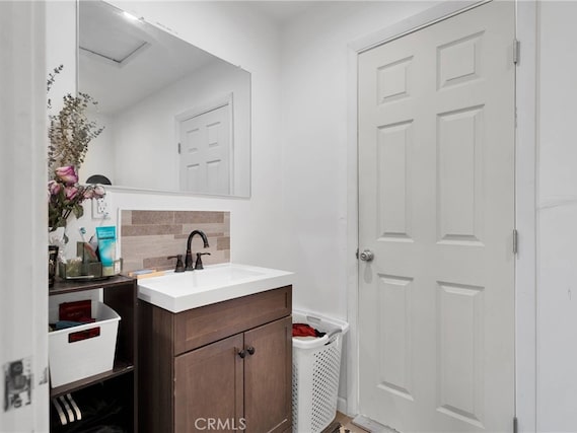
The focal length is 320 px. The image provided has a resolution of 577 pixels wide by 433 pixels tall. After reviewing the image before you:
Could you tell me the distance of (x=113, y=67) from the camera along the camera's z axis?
1455 mm

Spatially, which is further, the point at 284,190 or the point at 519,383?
the point at 284,190

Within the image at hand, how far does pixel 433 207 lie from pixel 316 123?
0.89 m

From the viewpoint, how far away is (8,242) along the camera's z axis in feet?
1.20

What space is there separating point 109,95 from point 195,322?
1.09 m

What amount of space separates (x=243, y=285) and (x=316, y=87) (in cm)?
139

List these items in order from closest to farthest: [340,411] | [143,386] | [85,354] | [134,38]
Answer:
[85,354]
[143,386]
[134,38]
[340,411]

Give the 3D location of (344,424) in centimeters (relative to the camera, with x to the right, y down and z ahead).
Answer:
(32, 119, 184)

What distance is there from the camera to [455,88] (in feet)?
5.18

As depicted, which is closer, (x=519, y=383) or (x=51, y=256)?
(x=51, y=256)

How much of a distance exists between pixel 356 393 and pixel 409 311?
630 millimetres

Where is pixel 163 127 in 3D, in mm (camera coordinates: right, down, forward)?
(-648, -462, 1650)

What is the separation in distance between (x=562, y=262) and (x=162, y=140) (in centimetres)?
186

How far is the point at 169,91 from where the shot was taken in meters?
1.68

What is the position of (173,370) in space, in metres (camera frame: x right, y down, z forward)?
(-0.42, 0.56, 1.15)

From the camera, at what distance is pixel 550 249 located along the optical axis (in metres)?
1.33

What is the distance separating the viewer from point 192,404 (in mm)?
1201

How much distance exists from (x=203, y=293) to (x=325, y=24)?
1805 millimetres

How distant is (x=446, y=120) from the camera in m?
1.61

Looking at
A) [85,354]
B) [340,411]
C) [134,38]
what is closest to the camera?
[85,354]

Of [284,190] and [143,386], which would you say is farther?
[284,190]

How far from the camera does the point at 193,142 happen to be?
1757 millimetres

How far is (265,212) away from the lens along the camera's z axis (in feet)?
7.12
